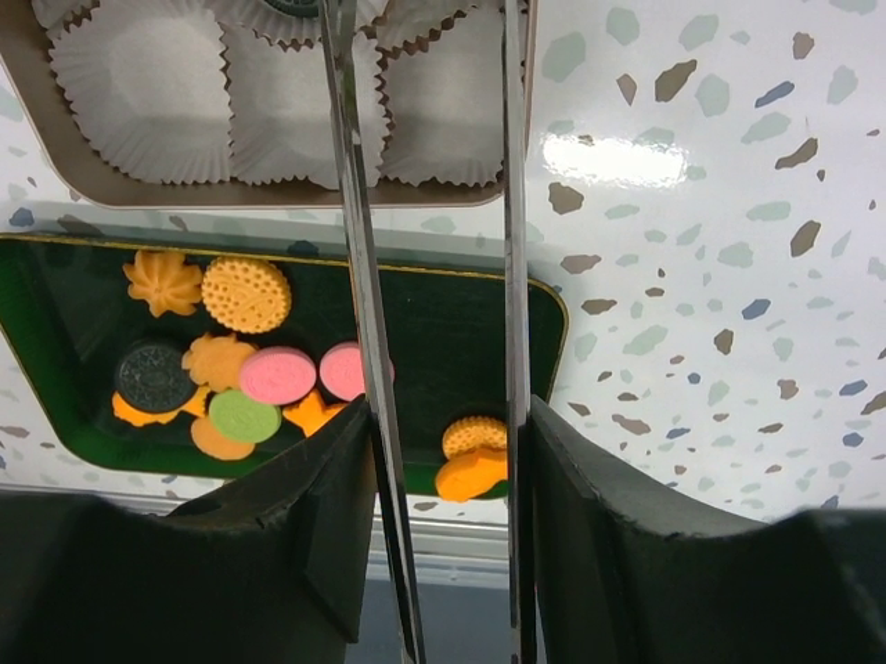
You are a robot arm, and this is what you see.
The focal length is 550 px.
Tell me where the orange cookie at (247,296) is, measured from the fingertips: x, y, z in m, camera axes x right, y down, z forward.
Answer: (-0.110, -0.042, 0.144)
